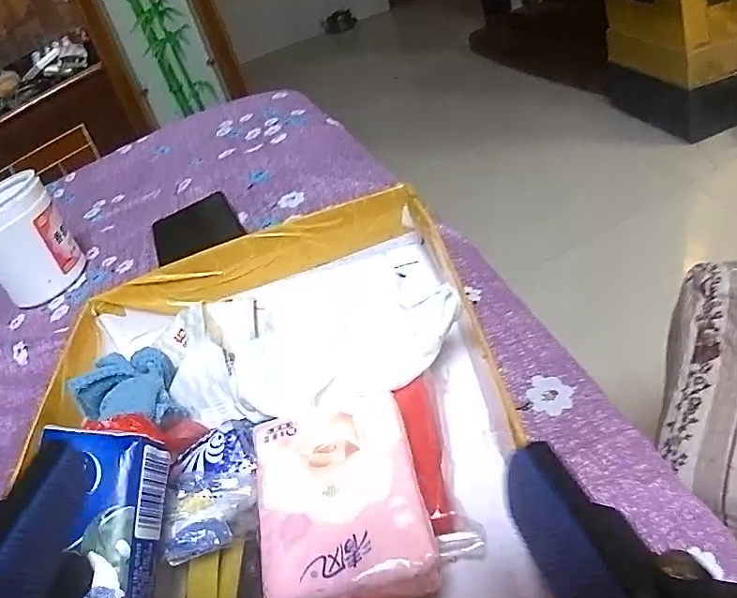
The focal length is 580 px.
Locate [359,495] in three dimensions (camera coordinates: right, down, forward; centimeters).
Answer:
(-0.2, 6.6, 18.6)

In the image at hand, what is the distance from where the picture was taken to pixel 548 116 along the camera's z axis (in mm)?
2261

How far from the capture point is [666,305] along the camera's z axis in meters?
1.309

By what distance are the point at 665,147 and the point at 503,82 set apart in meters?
1.061

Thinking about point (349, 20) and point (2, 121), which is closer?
point (2, 121)

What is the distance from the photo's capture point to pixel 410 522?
0.574 feet

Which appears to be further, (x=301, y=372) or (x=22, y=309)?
(x=22, y=309)

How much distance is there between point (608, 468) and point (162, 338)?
264 millimetres

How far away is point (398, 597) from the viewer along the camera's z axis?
0.172 m

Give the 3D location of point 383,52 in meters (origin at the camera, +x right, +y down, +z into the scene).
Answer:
(0.136, -1.633, 3.611)

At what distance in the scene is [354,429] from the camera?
20.7 centimetres

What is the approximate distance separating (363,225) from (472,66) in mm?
2941

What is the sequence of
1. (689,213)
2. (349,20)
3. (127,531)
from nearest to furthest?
1. (127,531)
2. (689,213)
3. (349,20)

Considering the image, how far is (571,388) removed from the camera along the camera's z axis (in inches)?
10.23

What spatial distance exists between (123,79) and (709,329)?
1291 mm

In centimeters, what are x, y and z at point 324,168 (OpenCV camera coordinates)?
(-3.8, -11.9, 51.6)

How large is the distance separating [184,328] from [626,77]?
7.239ft

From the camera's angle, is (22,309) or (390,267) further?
(22,309)

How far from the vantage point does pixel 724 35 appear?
1.671 m

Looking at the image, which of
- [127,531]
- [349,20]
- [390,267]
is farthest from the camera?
[349,20]

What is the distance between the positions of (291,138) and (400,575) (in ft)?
1.700

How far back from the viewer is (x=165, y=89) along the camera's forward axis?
1397 mm

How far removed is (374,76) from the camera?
10.715ft
